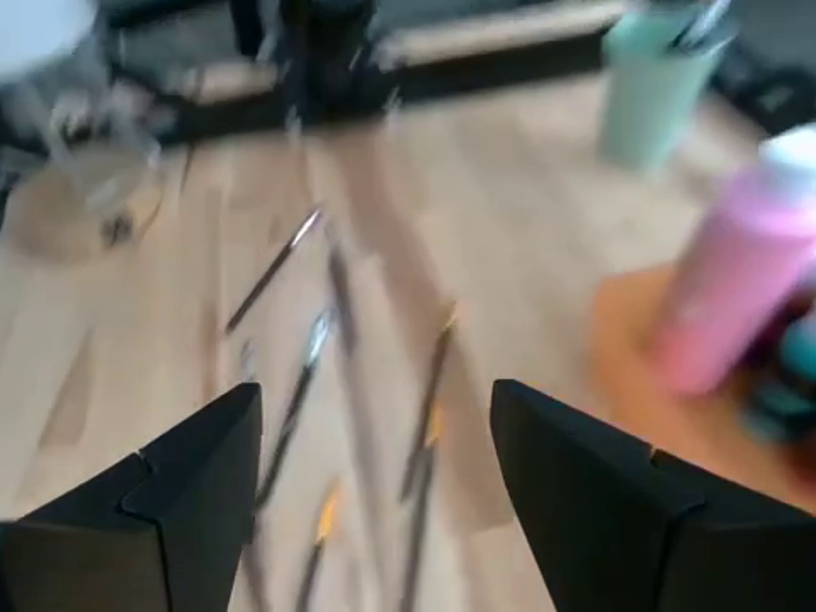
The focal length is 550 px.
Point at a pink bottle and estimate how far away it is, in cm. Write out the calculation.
Location: (786, 204)
Edge pixels: (706, 217), (795, 286)
Apparent size = √((795 − 706)² + (286 − 217)²) = 113 px
Actual size ≈ 5.3 cm
Depth = focal length × actual size / apparent size = 550 × 5.3 / 113 = 25.8 cm
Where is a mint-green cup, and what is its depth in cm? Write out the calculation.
Location: (657, 77)
Edge pixels: (609, 65), (694, 108)
Apparent size = √((694 − 609)² + (108 − 65)²) = 95 px
Actual size ≈ 7.7 cm
Depth = focal length × actual size / apparent size = 550 × 7.7 / 95 = 44.6 cm
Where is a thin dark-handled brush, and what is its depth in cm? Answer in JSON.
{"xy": [317, 213], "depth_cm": 50.1}
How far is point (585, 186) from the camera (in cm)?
47.9
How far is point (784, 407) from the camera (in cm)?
29.0
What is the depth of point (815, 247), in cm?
24.4
